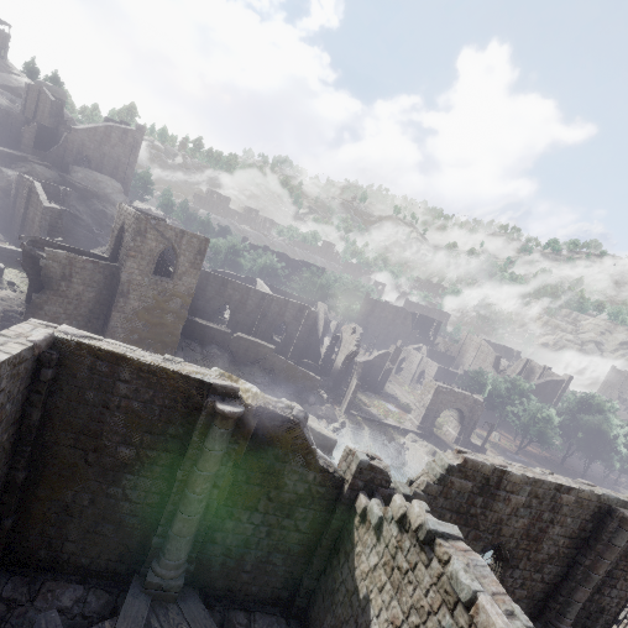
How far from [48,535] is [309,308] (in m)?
41.7

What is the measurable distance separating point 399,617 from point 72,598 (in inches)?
342

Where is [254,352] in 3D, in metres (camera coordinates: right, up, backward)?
(-6.18, -4.22, -40.50)

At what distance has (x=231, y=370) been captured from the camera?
38430 mm

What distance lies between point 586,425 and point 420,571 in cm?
6474

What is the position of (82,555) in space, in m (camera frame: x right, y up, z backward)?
(-6.51, -6.82, -10.56)

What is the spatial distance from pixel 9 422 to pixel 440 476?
38.2ft

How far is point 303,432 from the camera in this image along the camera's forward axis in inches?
437

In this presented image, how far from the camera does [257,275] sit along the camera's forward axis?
80.8 m

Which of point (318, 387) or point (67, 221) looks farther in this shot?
point (67, 221)

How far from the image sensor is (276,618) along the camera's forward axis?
11.5m

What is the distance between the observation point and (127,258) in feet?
101

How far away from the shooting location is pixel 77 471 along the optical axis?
995 cm

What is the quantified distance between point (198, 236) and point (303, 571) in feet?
90.5

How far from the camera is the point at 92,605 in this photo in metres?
10.0

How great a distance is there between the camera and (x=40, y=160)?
5868cm

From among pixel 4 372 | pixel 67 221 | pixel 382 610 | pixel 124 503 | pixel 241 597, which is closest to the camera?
pixel 4 372

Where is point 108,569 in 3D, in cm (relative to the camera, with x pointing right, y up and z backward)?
(-592, -737, -1077)

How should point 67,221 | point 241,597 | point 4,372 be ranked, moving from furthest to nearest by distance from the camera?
point 67,221 > point 241,597 > point 4,372

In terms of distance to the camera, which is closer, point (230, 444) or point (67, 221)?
point (230, 444)

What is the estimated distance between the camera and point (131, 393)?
9912 millimetres

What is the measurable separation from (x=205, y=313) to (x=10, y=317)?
20.6 metres

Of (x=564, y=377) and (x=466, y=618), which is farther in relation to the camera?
(x=564, y=377)
